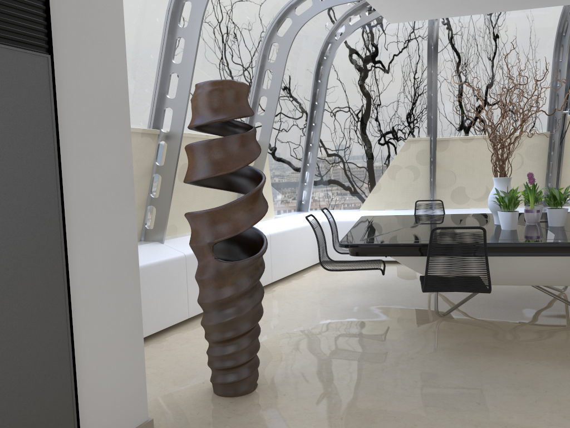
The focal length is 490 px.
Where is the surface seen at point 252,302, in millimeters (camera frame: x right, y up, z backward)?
(-185, -513, -2854)

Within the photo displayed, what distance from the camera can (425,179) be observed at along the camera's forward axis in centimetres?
707

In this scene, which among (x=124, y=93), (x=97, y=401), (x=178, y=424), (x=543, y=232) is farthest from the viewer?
(x=543, y=232)

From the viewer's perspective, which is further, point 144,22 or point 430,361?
point 144,22

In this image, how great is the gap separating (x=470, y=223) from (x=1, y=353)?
411 cm

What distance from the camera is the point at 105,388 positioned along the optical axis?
2287 mm

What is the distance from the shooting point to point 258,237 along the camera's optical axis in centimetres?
306

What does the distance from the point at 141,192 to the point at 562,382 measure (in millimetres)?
3450

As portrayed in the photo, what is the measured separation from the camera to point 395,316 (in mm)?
4394

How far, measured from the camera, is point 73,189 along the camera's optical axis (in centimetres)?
213

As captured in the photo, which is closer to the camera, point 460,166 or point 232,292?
point 232,292

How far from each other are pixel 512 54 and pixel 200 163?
17.2 feet

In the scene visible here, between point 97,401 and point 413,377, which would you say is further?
point 413,377

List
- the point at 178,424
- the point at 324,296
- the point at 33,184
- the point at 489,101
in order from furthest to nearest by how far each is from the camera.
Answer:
the point at 489,101
the point at 324,296
the point at 178,424
the point at 33,184

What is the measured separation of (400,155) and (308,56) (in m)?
1.90

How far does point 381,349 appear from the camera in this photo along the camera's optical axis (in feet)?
11.8

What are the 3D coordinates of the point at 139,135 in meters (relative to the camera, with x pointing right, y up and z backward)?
(-1.21, 0.66, -4.13)

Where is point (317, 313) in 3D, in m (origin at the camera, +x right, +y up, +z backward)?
(0.30, -0.92, -4.58)

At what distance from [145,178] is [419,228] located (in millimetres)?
2490

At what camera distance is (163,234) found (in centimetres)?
443

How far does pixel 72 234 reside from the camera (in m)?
2.13

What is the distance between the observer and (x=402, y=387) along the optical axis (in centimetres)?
294

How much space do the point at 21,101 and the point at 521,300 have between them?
4551 mm
